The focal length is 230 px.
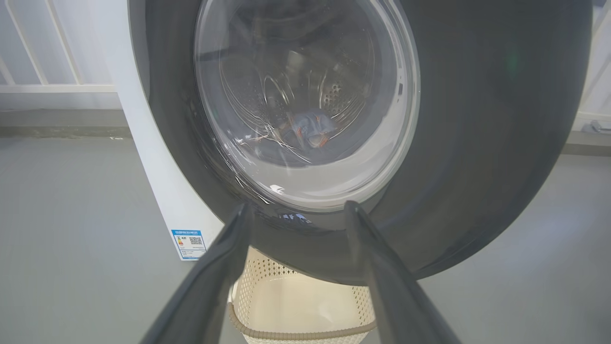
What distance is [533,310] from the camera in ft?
1.693

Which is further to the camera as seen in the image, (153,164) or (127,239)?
(127,239)

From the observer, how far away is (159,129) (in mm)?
364

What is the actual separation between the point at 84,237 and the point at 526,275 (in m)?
1.213

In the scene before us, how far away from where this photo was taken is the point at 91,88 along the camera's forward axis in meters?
0.947

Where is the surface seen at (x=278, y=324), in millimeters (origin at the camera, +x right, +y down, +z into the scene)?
(-56, 329, 488)

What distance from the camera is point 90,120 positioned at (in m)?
0.972

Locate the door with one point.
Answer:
(477, 143)

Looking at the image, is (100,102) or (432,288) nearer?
(432,288)

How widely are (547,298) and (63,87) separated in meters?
1.793

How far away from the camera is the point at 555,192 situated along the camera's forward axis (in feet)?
3.046

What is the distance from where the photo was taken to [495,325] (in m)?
0.489

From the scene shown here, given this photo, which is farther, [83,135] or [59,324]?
[83,135]

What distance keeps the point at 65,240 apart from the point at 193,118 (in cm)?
61.7

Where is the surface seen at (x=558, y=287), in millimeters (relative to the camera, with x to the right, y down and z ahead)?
(654, 310, 565)

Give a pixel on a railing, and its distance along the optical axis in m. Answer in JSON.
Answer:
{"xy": [48, 88], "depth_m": 0.927}

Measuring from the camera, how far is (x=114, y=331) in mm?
453

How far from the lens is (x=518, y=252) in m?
0.665

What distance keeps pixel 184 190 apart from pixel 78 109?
1.001m
